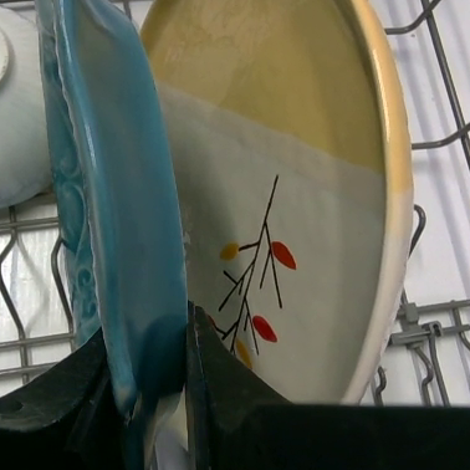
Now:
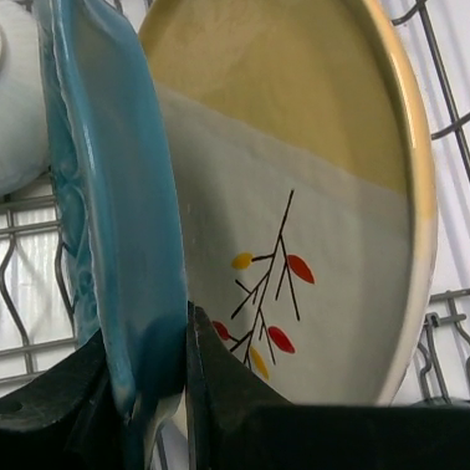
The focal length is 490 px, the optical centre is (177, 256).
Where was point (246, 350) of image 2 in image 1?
[232, 341]
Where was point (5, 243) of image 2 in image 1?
[6, 237]
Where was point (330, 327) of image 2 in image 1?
[310, 313]
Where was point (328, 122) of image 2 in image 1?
[311, 106]
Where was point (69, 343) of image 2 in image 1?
[64, 338]
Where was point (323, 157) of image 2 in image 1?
[306, 141]
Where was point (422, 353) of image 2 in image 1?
[423, 362]
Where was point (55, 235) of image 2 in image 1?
[55, 231]
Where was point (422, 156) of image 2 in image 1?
[395, 131]
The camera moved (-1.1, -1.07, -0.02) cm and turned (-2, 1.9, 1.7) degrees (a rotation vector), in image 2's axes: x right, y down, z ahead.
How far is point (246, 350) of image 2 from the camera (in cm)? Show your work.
Same point in image 1: (232, 341)
Lens distortion: small
With the camera's turn undone = (232, 341) rotated by (2, -1.9, -1.7) degrees = (218, 322)
Shift in x = 218 − 246 = -28 px
Pixels from centre = 218 − 177 = 41 px
Depth = (focal length × move right − pixels from centre × move ahead) ÷ shift = (490 × (-1.1) − 41 × (-0.02)) ÷ (-28) = (-539 − (-0.82)) ÷ (-28) = -538.18 ÷ (-28) = 19.2 cm
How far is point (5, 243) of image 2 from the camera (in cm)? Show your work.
Same point in image 1: (6, 237)
Lens distortion: small
With the camera's turn undone = (6, 237) rotated by (2, -1.9, -1.7) degrees = (-14, 225)
Shift in x = -14 − 5 = -19 px
Pixels from centre = -14 − 177 = -191 px
Depth = (focal length × move right − pixels from centre × move ahead) ÷ shift = (490 × (-1.1) − (-191) × (-0.02)) ÷ (-19) = (-539 − 3.82) ÷ (-19) = -542.82 ÷ (-19) = 28.6 cm
